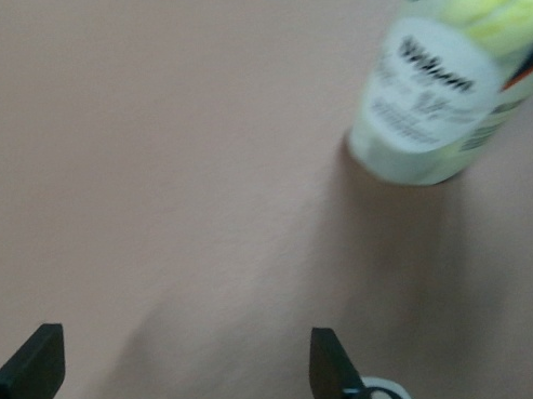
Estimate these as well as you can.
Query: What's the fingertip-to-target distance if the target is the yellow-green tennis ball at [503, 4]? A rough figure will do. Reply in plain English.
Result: Approximately 173 mm.
